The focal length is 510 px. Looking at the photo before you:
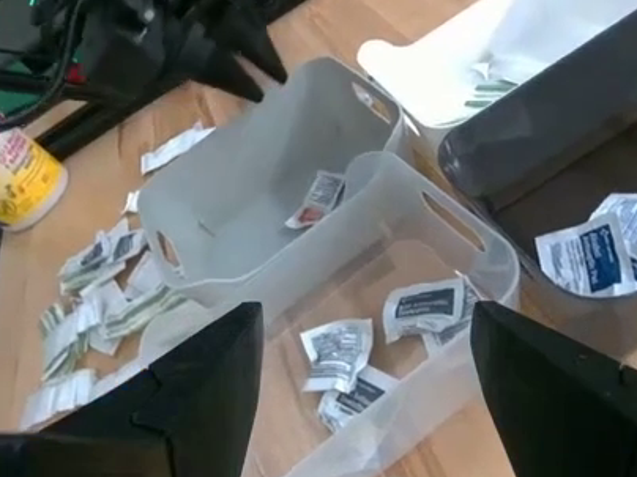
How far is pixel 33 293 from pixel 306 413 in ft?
1.211

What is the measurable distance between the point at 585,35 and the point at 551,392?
0.425 metres

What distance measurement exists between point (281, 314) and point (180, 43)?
7.97 inches

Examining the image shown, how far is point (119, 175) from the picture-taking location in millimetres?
614

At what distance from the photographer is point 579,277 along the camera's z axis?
0.290m

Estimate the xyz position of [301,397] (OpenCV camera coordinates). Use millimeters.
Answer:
(-11, 104, 335)

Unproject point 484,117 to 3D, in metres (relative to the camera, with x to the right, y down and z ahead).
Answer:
(0.098, -0.072, 0.300)

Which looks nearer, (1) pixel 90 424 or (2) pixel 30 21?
(1) pixel 90 424

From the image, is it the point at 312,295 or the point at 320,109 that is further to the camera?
the point at 320,109

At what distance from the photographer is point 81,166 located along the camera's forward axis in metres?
0.673

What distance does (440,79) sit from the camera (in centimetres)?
42.3

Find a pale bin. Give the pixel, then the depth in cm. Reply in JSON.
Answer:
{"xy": [271, 203], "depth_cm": 45.6}

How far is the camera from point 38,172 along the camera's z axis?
0.617 meters

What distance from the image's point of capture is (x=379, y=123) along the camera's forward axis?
0.395 m

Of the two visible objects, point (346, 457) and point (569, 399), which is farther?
point (346, 457)

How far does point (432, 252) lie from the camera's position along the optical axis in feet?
1.145

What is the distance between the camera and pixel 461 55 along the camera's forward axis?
42.2cm

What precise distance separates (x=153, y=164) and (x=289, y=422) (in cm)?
37.2
